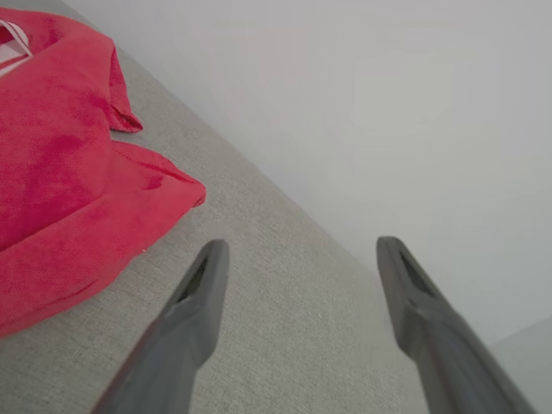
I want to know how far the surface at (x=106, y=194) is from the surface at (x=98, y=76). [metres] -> About 0.083 metres
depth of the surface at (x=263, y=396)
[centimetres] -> About 24.1 centimetres
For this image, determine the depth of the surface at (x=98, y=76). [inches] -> About 9.7 inches
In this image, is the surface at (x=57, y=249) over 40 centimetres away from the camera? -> No
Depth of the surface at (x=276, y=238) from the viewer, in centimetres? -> About 36.4 centimetres
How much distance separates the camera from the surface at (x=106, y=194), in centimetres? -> About 22.2 centimetres
